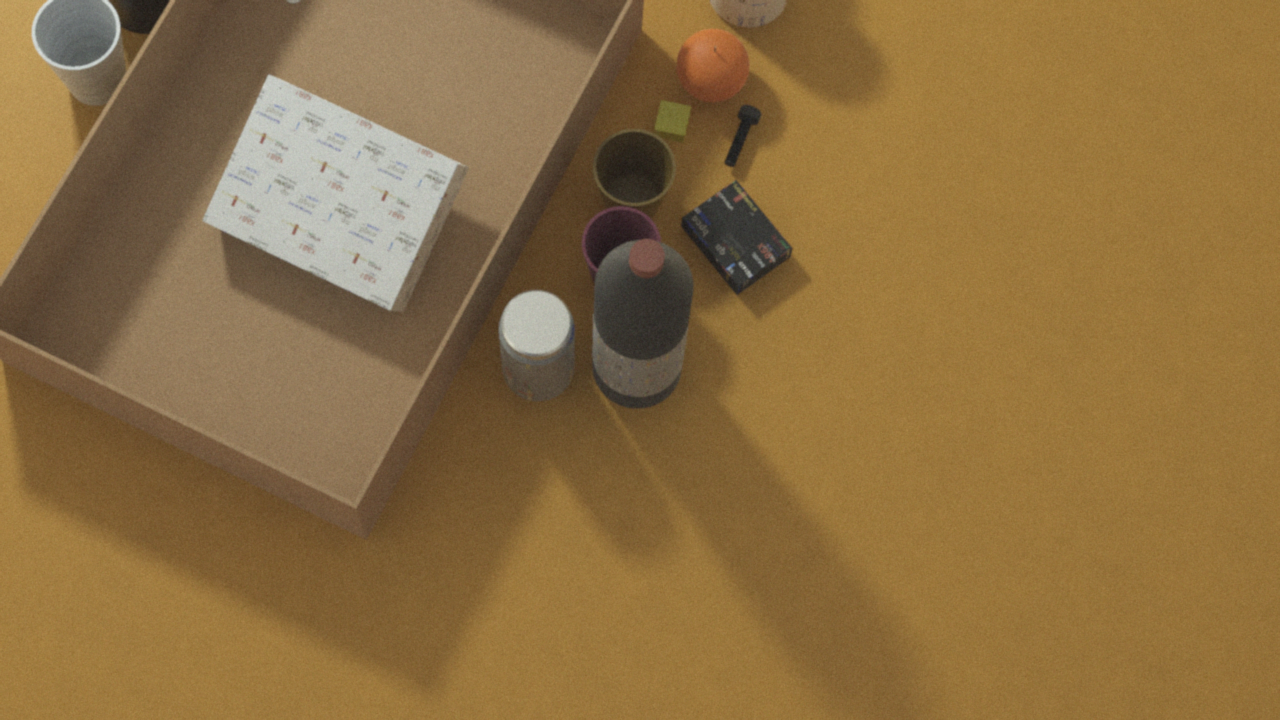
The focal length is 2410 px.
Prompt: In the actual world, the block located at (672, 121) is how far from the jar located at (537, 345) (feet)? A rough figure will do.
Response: 1 foot

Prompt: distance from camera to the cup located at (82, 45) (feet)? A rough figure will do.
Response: 8 feet

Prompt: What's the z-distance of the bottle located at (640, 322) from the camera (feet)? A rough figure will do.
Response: 7 feet

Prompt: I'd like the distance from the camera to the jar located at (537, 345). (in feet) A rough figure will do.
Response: 7 feet

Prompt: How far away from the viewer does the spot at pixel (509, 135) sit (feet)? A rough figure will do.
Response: 8 feet

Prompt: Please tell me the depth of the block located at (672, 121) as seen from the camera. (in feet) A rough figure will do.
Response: 8 feet

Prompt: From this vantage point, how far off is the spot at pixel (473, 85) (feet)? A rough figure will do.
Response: 8 feet

